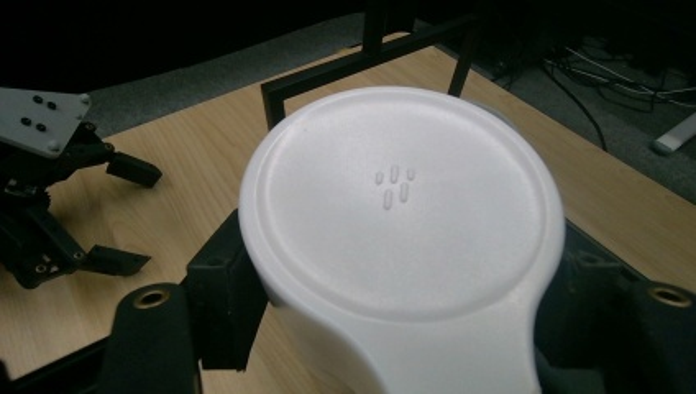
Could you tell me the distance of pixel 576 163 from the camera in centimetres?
39.6

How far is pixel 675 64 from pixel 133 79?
2.367 metres

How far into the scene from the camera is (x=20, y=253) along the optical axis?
21.5 centimetres

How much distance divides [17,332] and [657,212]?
56.3 cm

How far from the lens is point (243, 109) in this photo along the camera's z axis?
0.417 metres

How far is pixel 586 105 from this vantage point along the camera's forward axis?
1.526 meters

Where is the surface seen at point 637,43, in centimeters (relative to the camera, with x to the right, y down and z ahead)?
(141.5, -75.2, 171.9)

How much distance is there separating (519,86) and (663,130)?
0.591 metres

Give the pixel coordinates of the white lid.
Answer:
(402, 204)

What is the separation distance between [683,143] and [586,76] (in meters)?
0.480

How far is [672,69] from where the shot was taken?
5.629 ft

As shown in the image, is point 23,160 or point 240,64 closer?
point 23,160

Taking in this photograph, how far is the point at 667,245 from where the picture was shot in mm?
333

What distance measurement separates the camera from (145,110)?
122.8 cm

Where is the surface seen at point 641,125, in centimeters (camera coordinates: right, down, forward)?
(121.9, -30.1, 146.3)

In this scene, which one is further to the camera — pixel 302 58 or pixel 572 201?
pixel 302 58

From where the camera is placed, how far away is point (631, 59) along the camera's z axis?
5.791ft

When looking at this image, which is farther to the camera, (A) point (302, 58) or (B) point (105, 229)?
(A) point (302, 58)
